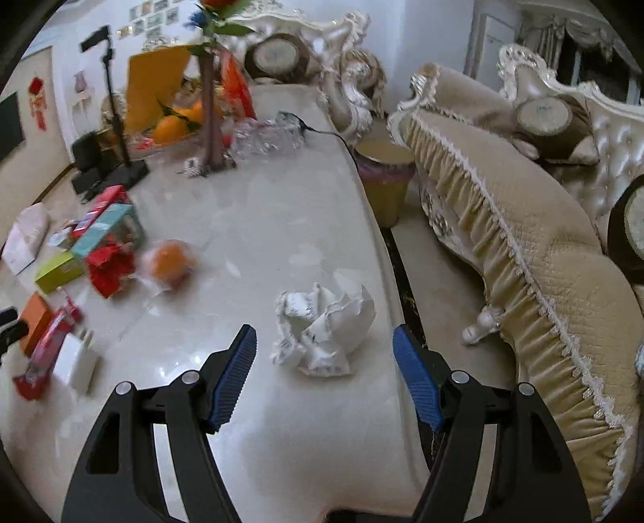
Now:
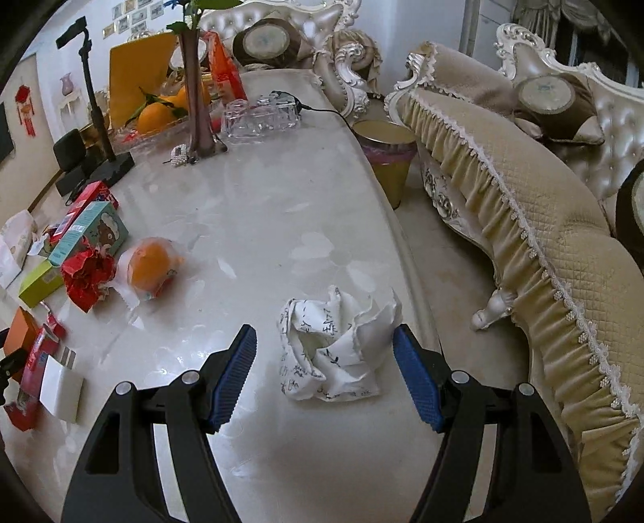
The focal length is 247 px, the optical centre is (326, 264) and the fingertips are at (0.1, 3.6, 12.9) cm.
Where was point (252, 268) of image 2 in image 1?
[255, 270]
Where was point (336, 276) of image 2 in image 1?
[325, 280]
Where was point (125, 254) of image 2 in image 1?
[147, 251]
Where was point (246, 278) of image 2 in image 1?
[250, 278]
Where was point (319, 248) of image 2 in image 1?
[314, 257]
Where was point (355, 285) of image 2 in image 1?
[340, 288]
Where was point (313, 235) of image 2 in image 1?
[309, 245]
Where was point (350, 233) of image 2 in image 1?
[341, 245]
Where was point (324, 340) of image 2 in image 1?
[307, 323]
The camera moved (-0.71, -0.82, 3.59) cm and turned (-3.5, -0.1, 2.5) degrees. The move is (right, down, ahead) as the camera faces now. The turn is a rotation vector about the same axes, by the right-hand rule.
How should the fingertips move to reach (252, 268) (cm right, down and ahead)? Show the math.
In image 1: (255, 270)
Lens distortion: small
With the camera's turn undone = (255, 270) rotated by (3.5, 0.1, -2.5) degrees = (255, 258)
Disparity in y = 258 - 268 = -10 px
Pixels from centre = 258 - 264 = -6 px
Depth = (focal length * move down - pixels from centre * move ahead) / disparity = (247 * (-0.82) - (-6) * 3.59) / (-10) = (-202.54 - (-21.54)) / (-10) = -181 / (-10) = 18.1 cm
Right of the camera = (x - centre x) * depth / focal length = (252 - 326) * 18.1 / 247 = -5.4 cm
Down from the camera = (y - centre y) * depth / focal length = (268 - 264) * 18.1 / 247 = 0.3 cm
Offset = (right, down, depth) - fingertips = (-5.4, 0.3, 18.1) - (0.1, 3.6, 12.9) = (-5.5, -3.3, 5.2) cm
If I closed now, would that point be between the fingertips? no
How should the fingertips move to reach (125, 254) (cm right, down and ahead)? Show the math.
In image 1: (147, 251)
Lens distortion: too large to triangulate
Depth ≈ 13.4 cm
Right of the camera ≈ -14.4 cm
Down from the camera ≈ -0.8 cm
Offset = (right, down, depth) - fingertips = (-14.4, -0.8, 13.4) - (0.1, 3.6, 12.9) = (-14.5, -4.4, 0.5) cm
If I closed now, would that point be between the fingertips? no
